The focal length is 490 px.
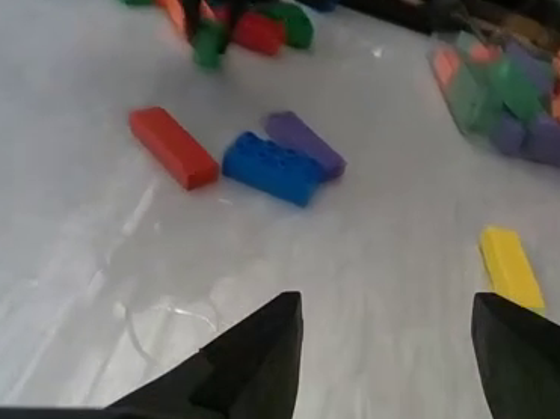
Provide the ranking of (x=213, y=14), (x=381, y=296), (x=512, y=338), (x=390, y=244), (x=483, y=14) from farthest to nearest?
(x=483, y=14), (x=213, y=14), (x=390, y=244), (x=381, y=296), (x=512, y=338)

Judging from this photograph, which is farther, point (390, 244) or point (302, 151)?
point (302, 151)

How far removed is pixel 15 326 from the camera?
9.33 inches

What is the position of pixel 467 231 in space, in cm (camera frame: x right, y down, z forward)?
(14.4, 1.7, 36.3)

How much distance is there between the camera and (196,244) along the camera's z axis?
0.298m

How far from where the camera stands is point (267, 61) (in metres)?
0.503

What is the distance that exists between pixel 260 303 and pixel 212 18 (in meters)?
0.277

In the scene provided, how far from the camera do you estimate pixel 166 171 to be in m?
0.342

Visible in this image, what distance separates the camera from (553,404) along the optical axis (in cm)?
6.7

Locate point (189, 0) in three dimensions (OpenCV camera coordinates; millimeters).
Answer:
(-71, -168, 410)

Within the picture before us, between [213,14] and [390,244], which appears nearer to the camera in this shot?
[390,244]

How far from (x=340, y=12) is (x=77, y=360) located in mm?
573

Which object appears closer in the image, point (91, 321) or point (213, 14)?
point (91, 321)

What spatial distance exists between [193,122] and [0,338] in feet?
0.697

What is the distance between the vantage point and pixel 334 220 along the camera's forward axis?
0.340 metres

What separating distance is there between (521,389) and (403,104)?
45.5cm

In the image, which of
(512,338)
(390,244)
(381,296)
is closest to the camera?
(512,338)

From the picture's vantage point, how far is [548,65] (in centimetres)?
43.4

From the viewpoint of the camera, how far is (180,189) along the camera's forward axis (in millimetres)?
332

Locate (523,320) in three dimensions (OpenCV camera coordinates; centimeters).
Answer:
(4.4, 2.0, 8.3)

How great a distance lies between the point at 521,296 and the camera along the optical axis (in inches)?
11.68

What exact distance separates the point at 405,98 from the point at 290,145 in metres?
0.194

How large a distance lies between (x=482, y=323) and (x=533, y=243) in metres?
0.320
